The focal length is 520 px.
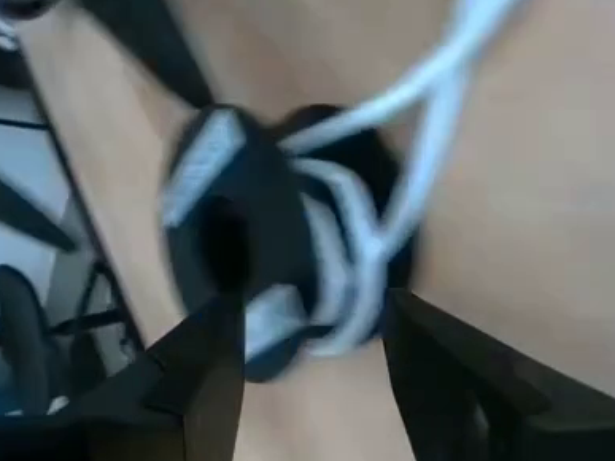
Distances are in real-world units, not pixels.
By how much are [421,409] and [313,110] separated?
8.5cm

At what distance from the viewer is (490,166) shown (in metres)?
0.107

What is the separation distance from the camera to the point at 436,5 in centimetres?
11.1

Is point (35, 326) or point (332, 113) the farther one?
point (35, 326)

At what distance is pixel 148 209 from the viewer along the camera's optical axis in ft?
0.771

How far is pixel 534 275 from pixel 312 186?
51mm

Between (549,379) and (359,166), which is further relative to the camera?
(359,166)

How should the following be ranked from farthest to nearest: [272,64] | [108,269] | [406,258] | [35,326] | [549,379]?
[35,326]
[108,269]
[272,64]
[406,258]
[549,379]

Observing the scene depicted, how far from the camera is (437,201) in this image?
0.387 ft

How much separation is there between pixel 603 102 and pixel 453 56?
0.030 meters

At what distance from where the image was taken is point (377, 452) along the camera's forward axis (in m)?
0.145

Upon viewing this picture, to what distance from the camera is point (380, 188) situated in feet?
0.414

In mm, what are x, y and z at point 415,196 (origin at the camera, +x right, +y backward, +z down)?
(25, -121, -8)

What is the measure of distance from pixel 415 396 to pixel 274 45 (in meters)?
0.109

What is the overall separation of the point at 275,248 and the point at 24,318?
1549mm

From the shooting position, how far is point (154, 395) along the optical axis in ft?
0.197

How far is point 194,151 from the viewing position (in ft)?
0.432

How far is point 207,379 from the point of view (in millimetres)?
66

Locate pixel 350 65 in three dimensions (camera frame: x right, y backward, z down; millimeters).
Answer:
(11, -131, -42)

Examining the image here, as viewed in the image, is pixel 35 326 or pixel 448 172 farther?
pixel 35 326

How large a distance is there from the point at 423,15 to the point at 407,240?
51mm

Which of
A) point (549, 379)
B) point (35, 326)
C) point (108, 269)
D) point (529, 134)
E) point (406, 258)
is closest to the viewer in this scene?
point (549, 379)

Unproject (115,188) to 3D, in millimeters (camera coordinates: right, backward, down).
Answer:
(-102, -263, -22)
